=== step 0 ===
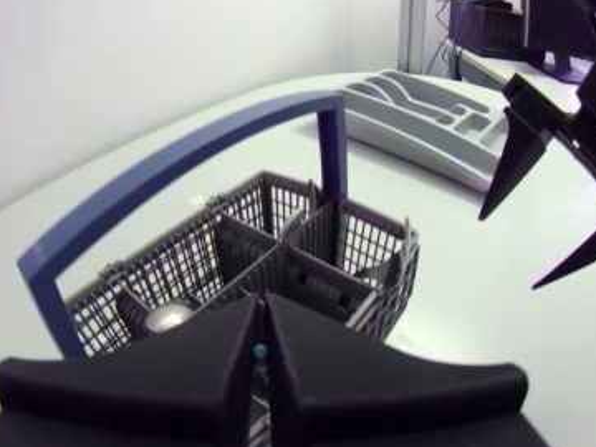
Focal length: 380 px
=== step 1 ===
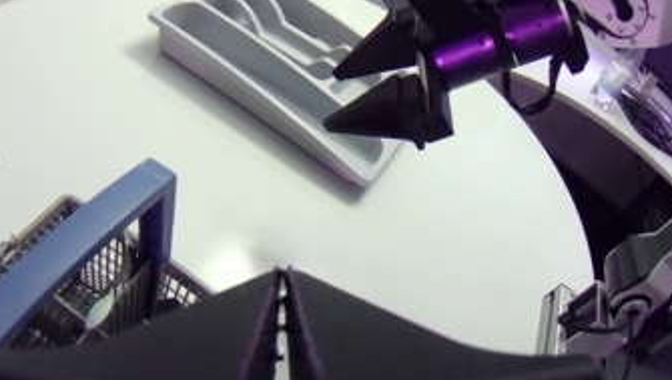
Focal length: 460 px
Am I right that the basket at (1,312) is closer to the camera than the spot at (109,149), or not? Yes
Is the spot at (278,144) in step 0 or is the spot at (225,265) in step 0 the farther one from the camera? That's the spot at (278,144) in step 0.
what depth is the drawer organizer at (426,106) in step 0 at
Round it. Estimated at 28 in.
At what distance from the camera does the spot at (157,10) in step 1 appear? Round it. Approximately 21 in.
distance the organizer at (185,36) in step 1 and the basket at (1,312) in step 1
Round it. My estimate is 19 in.
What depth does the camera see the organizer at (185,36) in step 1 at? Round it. Around 20 in.
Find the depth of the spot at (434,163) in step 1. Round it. The spot at (434,163) in step 1 sits about 25 in away.
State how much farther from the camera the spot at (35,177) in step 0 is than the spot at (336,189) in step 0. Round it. Just about 10 in.
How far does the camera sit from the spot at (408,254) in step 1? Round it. Close to 20 in.
